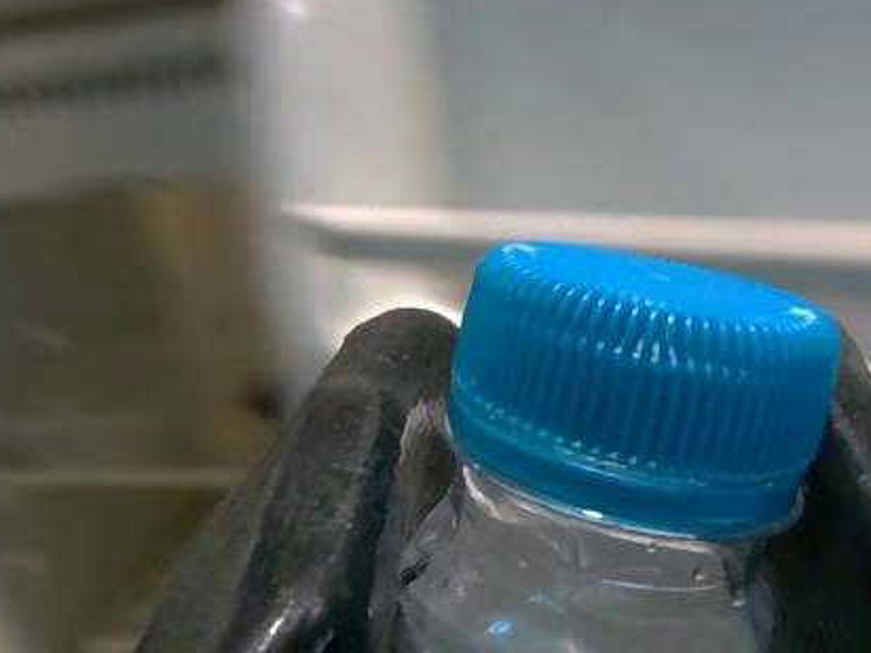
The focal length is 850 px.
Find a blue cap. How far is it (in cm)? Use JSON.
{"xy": [641, 379], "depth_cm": 6.2}
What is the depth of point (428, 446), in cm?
7.1
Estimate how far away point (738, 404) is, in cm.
6.2
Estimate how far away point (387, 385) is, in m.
0.07
